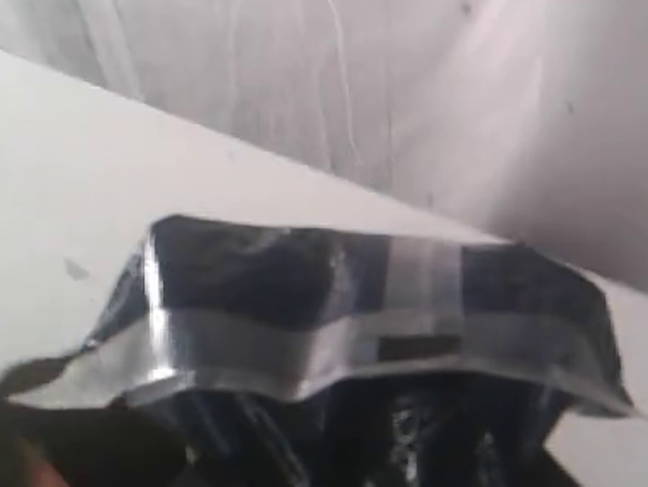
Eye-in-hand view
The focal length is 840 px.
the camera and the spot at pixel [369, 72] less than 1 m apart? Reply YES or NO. YES
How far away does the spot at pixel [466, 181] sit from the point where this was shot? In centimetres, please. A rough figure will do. Roughly 83 cm.
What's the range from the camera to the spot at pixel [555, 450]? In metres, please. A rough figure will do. Looks like 0.60 m.
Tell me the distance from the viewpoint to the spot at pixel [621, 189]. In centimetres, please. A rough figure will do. Maybe 73 cm.
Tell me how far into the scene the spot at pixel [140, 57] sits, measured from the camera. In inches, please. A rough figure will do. 40 in.
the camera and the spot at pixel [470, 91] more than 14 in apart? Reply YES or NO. YES
